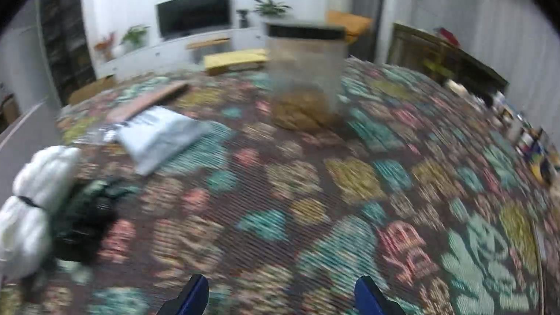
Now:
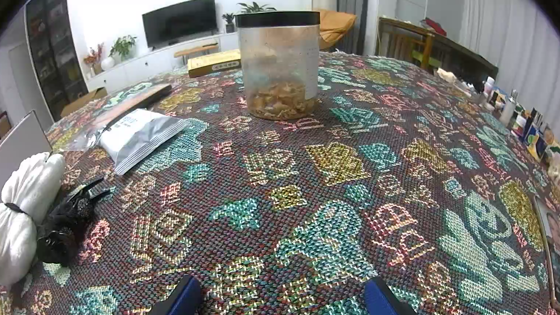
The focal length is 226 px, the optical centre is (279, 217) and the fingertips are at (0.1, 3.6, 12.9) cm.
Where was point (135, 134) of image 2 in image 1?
[156, 134]
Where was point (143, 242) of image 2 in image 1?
[168, 246]
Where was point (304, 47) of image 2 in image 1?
[328, 61]
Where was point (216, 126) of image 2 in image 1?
[238, 132]
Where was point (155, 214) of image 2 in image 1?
[180, 219]
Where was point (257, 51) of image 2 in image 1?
[282, 61]
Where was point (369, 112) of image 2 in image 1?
[384, 128]
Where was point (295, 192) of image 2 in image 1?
[316, 206]
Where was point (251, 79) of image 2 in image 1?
[275, 88]
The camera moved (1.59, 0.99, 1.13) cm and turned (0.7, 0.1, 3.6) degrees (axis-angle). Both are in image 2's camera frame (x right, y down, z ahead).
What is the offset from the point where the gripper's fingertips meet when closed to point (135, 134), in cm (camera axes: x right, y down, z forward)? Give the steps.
Match in image 1: (156, 134)
Lens distortion: too large to triangulate
Estimated depth ≈ 17.6 cm
Right of the camera ≈ -14.0 cm
Down from the camera ≈ -8.1 cm
From the fingertips = (right, down, depth) - fingertips = (-14.0, -8.1, 17.6) - (0.1, 3.6, 12.9) = (-14.1, -11.7, 4.7) cm
Between the fingers? no
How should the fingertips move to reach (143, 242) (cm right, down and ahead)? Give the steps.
Match in image 1: (168, 246)
Lens distortion: too large to triangulate
Estimated depth ≈ 13.2 cm
Right of the camera ≈ -9.2 cm
Down from the camera ≈ 1.7 cm
From the fingertips = (right, down, depth) - fingertips = (-9.2, 1.7, 13.2) - (0.1, 3.6, 12.9) = (-9.3, -1.9, 0.3) cm
Between the fingers? no
